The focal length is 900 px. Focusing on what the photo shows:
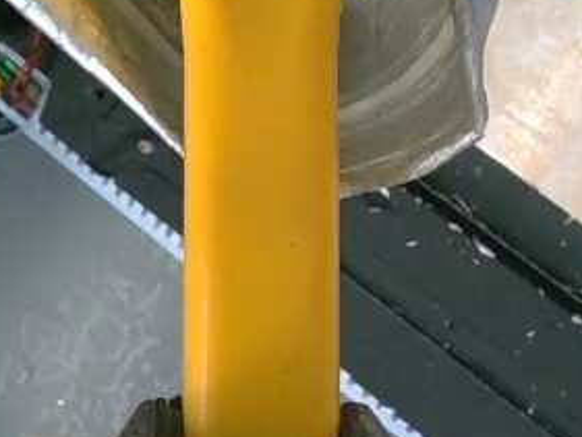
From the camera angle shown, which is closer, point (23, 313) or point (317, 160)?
point (317, 160)

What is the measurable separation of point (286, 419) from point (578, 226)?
35.5cm

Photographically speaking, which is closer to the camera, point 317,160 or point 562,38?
point 317,160

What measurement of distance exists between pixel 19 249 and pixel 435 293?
299 mm

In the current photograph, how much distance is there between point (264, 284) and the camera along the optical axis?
4.76 inches

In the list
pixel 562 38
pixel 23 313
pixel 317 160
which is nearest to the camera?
pixel 317 160

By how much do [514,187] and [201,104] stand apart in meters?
0.347

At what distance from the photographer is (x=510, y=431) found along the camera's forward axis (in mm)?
477

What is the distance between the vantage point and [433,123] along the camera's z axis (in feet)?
0.539

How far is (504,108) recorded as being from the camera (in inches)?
17.26

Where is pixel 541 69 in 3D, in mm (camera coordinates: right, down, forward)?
(117, -69, 424)

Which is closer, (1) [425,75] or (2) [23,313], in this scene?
(1) [425,75]

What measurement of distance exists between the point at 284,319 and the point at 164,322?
1.517 feet

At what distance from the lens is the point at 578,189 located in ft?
1.417

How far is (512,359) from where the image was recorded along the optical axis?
470 mm

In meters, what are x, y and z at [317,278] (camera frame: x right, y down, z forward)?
(0.004, 0.008, 0.123)

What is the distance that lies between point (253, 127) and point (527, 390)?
383 mm

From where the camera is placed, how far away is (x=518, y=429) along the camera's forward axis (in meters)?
0.476

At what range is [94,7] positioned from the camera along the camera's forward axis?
0.522 ft

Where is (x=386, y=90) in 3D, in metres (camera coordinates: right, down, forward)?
(0.017, -0.022, 0.159)

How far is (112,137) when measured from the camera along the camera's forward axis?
1.800 feet

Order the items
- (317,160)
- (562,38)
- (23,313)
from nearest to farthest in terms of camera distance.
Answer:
(317,160)
(562,38)
(23,313)
